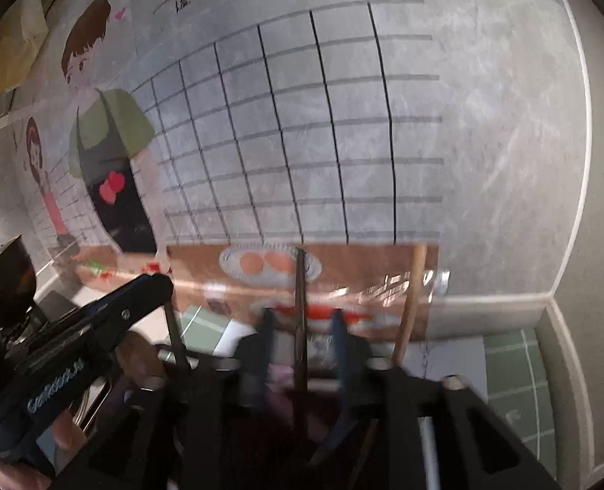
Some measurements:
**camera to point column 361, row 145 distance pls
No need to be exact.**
Relative to the camera, point column 361, row 145 sits at a depth of 17 centimetres.

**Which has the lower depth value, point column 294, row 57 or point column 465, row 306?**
Looking at point column 294, row 57 and point column 465, row 306, what sits nearer the lens is point column 294, row 57.

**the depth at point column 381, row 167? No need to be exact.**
From the lens, point column 381, row 167 is about 17 centimetres away.

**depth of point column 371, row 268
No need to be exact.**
Point column 371, row 268 sits 22 centimetres from the camera.

